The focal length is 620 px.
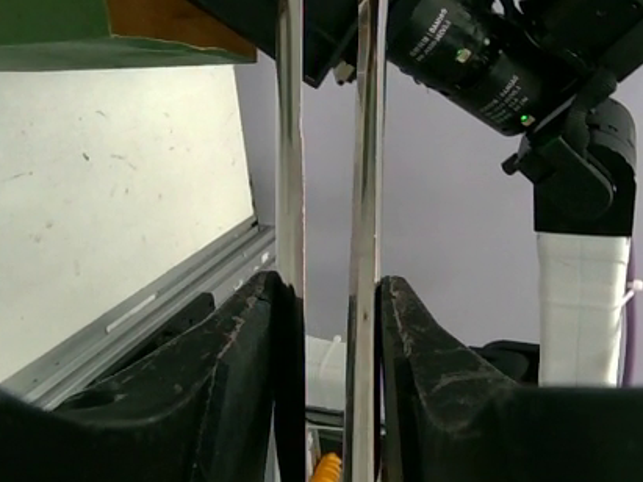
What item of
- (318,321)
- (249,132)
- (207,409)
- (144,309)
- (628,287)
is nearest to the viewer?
(207,409)

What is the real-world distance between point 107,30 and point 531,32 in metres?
0.21

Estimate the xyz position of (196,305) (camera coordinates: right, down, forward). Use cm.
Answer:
(-14.8, 7.7, 74.0)

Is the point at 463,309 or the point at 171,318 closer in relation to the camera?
the point at 171,318

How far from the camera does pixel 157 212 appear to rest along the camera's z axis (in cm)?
67.8

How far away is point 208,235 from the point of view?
2.533 ft

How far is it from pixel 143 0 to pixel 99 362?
1.294 feet

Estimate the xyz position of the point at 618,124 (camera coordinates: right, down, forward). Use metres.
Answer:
(0.178, -0.070, 0.355)

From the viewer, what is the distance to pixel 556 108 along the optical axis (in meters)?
0.34

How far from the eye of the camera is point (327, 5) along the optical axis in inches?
11.33

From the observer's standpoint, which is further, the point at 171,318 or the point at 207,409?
the point at 171,318

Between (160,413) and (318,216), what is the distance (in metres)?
0.83

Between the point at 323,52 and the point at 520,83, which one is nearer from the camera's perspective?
the point at 323,52

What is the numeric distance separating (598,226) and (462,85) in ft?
0.40

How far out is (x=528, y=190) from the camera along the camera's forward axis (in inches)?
29.76

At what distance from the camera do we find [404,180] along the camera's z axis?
2.688 ft

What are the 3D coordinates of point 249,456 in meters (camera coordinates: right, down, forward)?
(-0.012, 0.035, 0.103)

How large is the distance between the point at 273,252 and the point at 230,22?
63.5 cm

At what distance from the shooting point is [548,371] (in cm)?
45.5

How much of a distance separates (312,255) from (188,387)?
849 mm

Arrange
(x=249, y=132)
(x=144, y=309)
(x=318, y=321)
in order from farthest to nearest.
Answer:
(x=318, y=321), (x=249, y=132), (x=144, y=309)

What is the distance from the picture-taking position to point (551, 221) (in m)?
0.37

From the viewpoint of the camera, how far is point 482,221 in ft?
2.61
